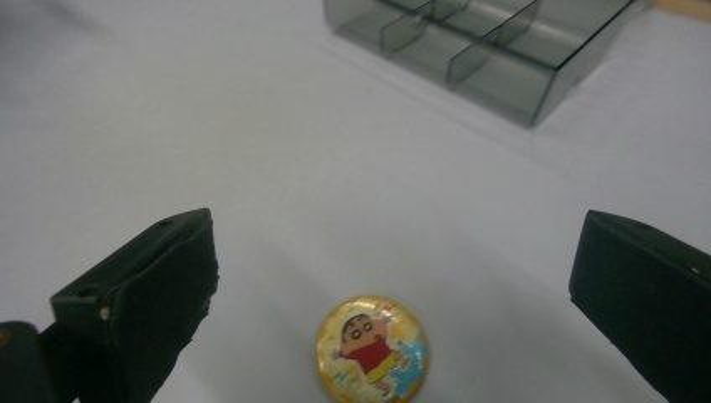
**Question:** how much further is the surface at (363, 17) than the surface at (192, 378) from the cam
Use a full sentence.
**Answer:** From the viewpoint, the surface at (363, 17) is farther than the surface at (192, 378) by approximately 0.170m.

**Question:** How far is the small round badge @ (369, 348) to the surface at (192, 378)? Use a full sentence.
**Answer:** Between the small round badge @ (369, 348) and the surface at (192, 378), the distance is 0.071m.

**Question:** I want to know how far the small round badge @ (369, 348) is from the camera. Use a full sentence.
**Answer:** From the viewpoint of this photo, the small round badge @ (369, 348) is 0.145m away.

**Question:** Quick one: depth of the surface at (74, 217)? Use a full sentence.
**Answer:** Along the camera's viewing axis, the surface at (74, 217) is 0.193m out.

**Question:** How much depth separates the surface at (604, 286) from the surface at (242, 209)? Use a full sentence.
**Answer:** The depth of the surface at (242, 209) minus the depth of the surface at (604, 286) comes out to 0.116m.

